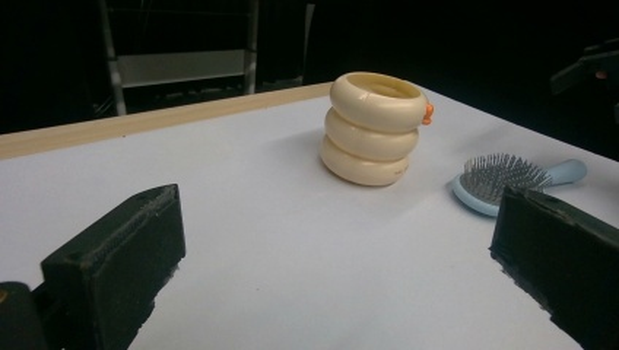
the holder width across	9.8 centimeters.
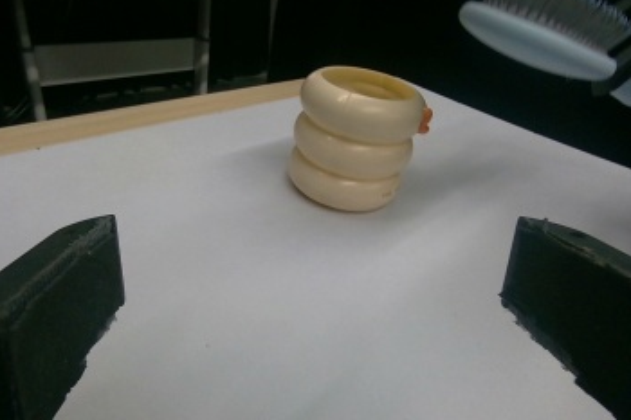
the cup width across	9.7 centimeters.
